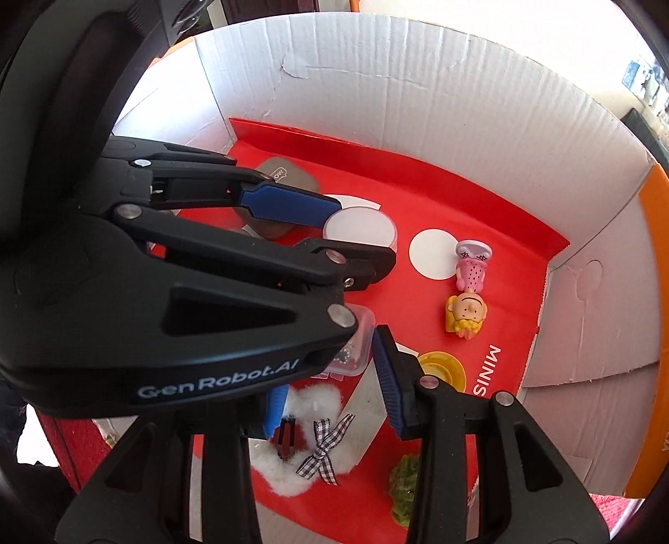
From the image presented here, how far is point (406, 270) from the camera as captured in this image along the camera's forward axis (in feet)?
0.44

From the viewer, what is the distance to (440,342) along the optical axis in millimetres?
119

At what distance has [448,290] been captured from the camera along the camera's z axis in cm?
12.7

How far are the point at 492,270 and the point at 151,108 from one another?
0.815ft

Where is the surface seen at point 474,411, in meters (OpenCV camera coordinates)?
(0.045, 0.043, 0.064)

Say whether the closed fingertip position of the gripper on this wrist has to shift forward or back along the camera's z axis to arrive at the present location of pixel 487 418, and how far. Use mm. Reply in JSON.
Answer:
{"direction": "back", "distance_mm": 68}

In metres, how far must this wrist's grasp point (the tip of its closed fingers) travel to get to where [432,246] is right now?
0.07

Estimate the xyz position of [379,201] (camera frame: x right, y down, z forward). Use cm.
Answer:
(2.7, -4.4, 14.8)

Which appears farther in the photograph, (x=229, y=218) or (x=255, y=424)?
(x=229, y=218)

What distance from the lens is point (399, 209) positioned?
0.14 m

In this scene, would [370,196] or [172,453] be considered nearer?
[172,453]

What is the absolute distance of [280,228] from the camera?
145 millimetres

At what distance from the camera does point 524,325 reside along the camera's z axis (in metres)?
0.11

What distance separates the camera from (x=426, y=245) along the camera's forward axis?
0.445 ft

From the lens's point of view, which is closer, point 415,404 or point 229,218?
point 415,404

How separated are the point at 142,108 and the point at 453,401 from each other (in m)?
0.23

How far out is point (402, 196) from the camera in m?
0.15

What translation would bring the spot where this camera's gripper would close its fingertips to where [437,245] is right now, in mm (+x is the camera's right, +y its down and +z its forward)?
(57, -53, 6)

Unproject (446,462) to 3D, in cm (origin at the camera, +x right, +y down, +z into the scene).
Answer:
(2.7, 4.4, 4.4)

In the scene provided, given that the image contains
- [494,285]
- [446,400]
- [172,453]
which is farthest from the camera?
[494,285]

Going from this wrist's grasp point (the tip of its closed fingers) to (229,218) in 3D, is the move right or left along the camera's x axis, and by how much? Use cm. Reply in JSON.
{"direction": "left", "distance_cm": 7.0}

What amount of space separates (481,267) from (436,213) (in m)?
0.04

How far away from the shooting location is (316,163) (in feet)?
0.53

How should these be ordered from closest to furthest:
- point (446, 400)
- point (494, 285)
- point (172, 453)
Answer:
point (172, 453) < point (446, 400) < point (494, 285)

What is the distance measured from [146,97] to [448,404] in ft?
0.77

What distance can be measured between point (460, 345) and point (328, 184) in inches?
4.79
